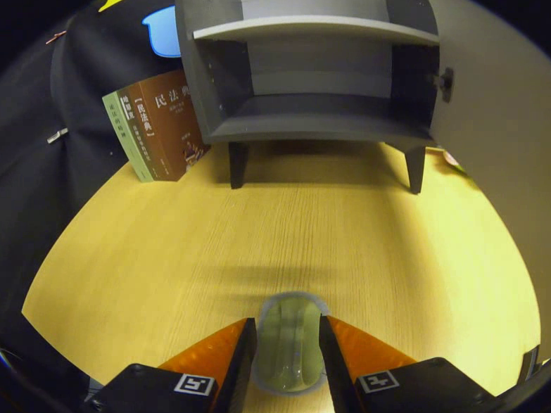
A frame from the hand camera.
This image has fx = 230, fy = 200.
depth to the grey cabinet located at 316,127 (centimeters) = 32.1
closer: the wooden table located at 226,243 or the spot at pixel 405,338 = spot at pixel 405,338
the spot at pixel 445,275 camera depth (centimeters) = 23.0
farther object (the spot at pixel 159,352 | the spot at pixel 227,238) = spot at pixel 227,238
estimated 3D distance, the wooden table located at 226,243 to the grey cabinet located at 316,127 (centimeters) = 23.6
